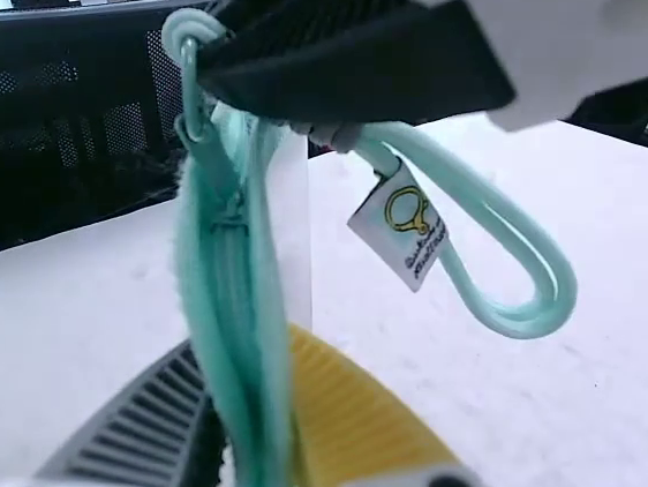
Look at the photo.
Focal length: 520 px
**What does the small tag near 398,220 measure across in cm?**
2.2 cm

